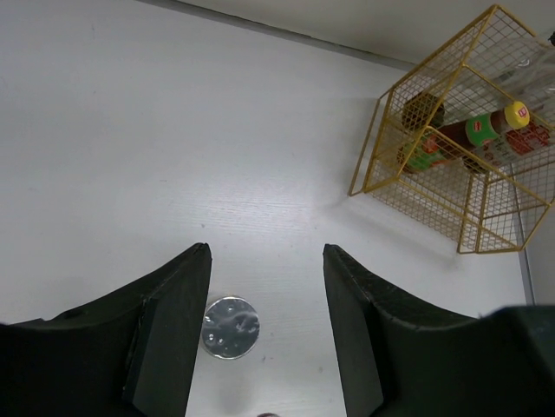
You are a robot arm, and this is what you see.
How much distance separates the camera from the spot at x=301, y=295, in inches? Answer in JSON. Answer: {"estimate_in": 19.7}
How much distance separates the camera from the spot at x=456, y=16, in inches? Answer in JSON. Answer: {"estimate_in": 22.8}
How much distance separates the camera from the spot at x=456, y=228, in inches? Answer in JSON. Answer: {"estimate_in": 25.1}
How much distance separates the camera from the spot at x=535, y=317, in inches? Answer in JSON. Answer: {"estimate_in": 1.3}
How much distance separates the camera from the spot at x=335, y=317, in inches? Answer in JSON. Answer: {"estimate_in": 4.8}
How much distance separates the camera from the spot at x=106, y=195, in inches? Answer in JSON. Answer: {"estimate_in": 16.9}
